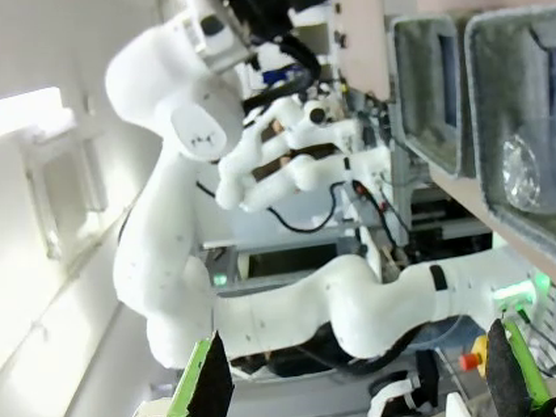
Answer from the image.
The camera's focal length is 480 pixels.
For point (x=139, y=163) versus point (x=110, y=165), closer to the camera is point (x=110, y=165).
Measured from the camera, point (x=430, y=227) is 1.98 m away.
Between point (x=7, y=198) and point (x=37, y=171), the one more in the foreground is point (x=7, y=198).
